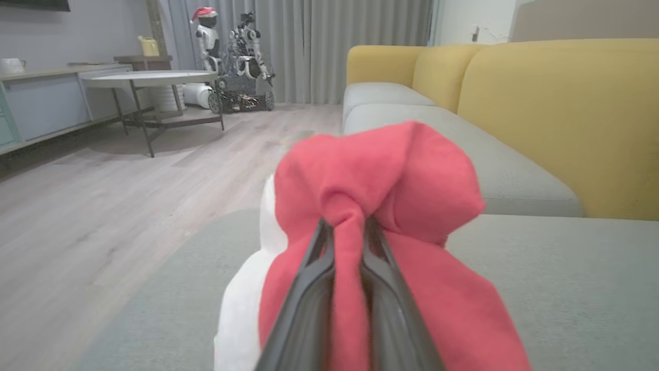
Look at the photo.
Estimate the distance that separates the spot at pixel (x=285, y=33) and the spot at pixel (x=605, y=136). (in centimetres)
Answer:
It comes to 357.6 centimetres.
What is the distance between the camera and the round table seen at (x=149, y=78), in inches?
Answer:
Somewhere near 69.0 inches.
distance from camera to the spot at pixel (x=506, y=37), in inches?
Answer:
I'd say 64.6 inches.
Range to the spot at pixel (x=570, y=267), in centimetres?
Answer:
It's roughly 32.4 centimetres from the lens.
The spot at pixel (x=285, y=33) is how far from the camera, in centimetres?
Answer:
Close to 352.9 centimetres.
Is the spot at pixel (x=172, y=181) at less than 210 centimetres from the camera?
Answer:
yes
